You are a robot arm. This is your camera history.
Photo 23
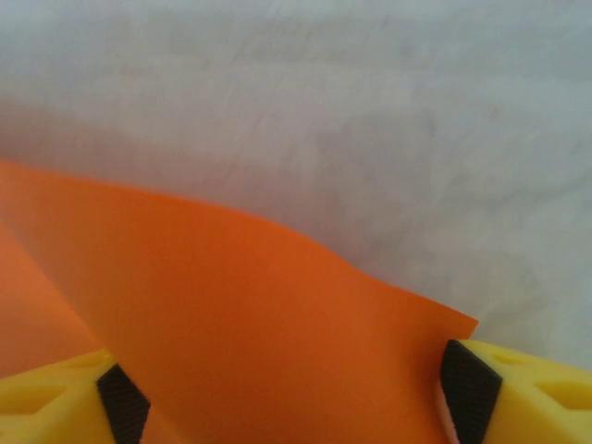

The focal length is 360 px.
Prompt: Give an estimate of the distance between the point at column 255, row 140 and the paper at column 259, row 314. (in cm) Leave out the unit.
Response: 4.3

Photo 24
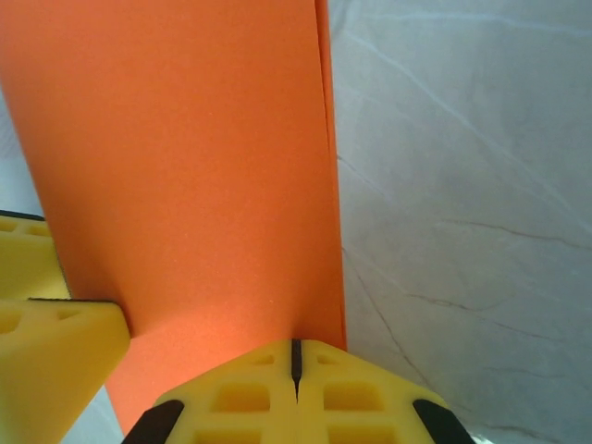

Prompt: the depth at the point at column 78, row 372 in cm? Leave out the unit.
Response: 8.7

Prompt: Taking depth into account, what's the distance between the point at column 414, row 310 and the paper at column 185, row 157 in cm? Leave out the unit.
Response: 5.8

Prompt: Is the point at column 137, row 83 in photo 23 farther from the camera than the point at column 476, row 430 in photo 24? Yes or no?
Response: yes

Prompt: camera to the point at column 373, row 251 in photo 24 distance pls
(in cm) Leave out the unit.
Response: 7.5

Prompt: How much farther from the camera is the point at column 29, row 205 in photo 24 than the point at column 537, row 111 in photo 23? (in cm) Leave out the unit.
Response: 8.7

